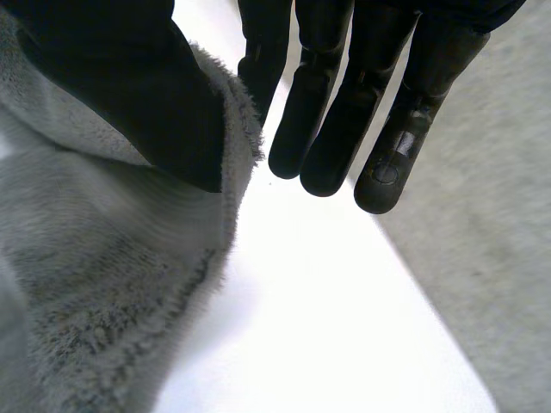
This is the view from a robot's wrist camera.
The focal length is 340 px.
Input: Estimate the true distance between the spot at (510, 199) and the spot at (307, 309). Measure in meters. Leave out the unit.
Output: 0.401
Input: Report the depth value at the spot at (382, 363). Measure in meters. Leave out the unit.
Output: 0.528
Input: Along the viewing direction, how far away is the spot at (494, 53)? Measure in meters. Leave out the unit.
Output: 0.571
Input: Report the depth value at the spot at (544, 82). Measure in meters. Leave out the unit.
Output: 0.538
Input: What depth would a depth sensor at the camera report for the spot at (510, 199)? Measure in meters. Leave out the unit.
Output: 0.582
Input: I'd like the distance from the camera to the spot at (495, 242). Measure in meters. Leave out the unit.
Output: 0.602
